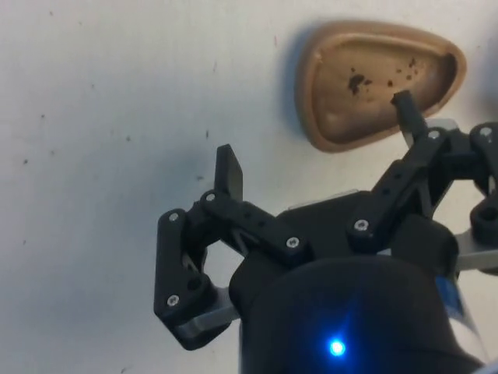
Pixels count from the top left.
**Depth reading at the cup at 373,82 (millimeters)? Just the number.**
277

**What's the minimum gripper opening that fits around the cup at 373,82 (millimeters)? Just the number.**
70

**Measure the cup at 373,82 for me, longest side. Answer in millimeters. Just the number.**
98

